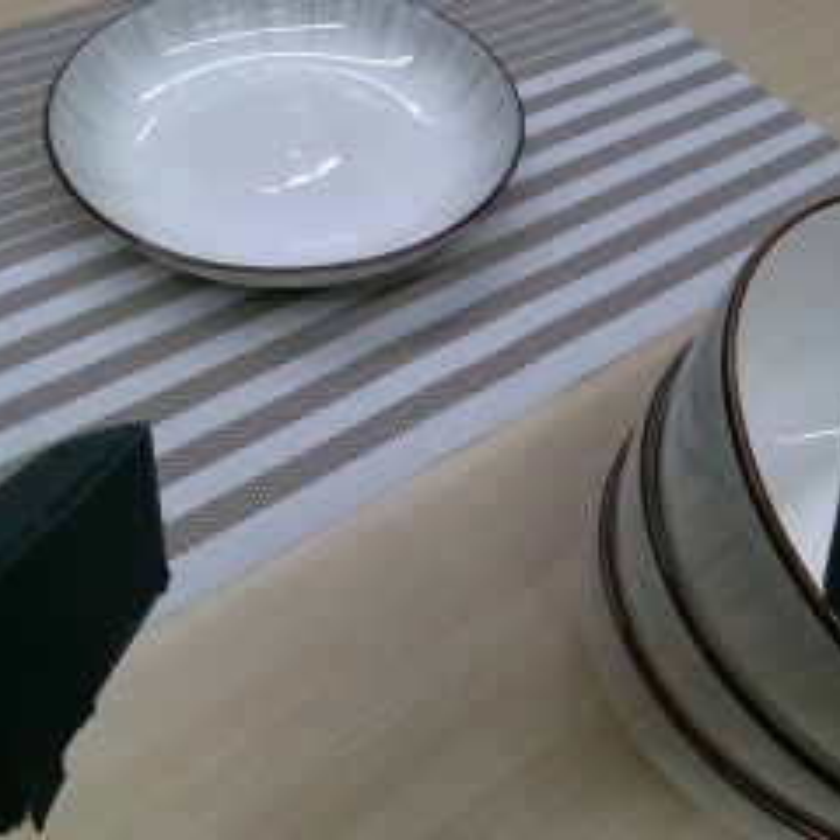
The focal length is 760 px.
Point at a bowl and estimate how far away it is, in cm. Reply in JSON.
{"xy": [285, 134], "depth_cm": 32.1}
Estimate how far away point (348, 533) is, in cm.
23.3
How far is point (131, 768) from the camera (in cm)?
19.4
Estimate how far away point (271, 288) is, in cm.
28.3
